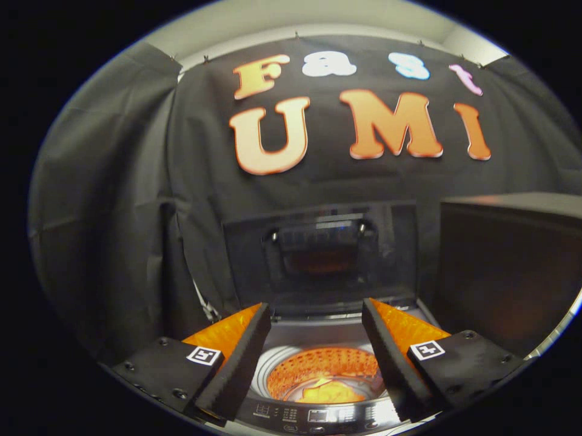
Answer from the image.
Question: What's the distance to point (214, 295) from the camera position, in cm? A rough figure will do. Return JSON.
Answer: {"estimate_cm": 80}

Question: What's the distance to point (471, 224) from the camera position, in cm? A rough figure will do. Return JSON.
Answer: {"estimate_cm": 21}

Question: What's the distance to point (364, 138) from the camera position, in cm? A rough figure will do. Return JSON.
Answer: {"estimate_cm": 62}

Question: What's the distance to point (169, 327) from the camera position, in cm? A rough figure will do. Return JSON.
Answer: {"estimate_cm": 58}

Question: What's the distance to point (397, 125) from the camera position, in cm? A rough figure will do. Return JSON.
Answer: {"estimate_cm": 58}

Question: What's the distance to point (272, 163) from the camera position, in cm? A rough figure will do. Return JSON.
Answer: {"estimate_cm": 71}

